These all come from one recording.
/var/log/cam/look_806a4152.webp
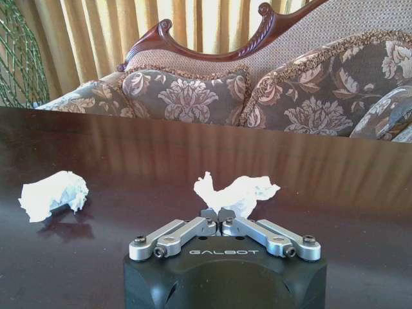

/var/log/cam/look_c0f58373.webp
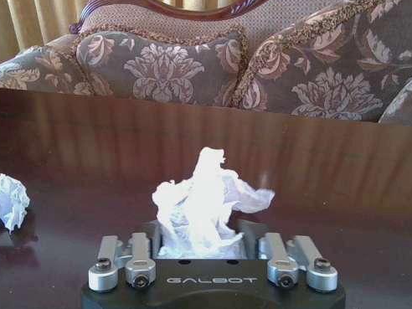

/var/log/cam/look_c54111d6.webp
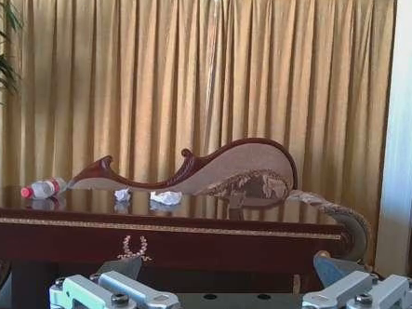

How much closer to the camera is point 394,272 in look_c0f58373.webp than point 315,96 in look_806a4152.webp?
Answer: 3.2 ft
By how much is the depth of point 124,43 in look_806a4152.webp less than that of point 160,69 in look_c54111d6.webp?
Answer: 3.4 ft
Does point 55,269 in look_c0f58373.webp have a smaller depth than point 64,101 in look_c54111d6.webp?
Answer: yes
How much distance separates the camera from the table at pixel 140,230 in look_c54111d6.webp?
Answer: 3.4 ft
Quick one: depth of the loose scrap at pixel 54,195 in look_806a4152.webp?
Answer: 0.7 ft
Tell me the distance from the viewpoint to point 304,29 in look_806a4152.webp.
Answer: 4.2 ft
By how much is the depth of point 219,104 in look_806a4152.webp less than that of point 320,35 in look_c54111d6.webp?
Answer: 6.2 ft
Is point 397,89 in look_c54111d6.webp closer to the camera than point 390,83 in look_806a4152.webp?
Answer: no
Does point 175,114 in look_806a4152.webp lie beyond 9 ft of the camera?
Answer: no
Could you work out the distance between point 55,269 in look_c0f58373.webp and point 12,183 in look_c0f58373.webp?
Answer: 0.2 ft
